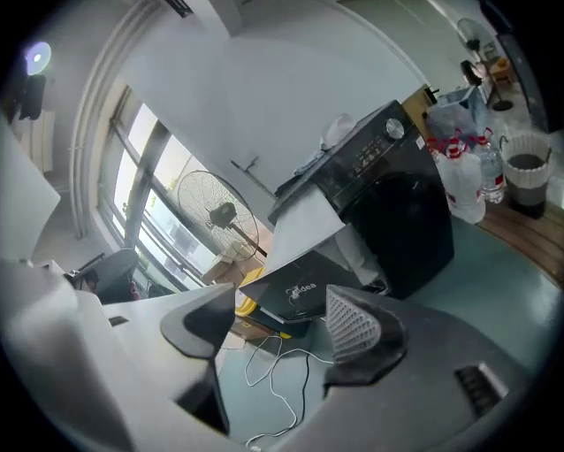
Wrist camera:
(1) which one closer to camera, the point at 187,191 or the point at 304,168?
Solution: The point at 304,168.
(2) Which is closer to where the photo was taken from, the point at 171,275 or the point at 225,207?
Solution: The point at 225,207.
(3) Is the point at 256,161 further back in the scene than the point at 185,254?
Solution: No.
(4) What's the camera's distance to the point at 315,101 (centimetres)?
Solution: About 81.8 centimeters.
(5) Calculate the distance from the point at 171,275 to the point at 187,191. Measure in centimetres.
Solution: About 204.1 centimeters.
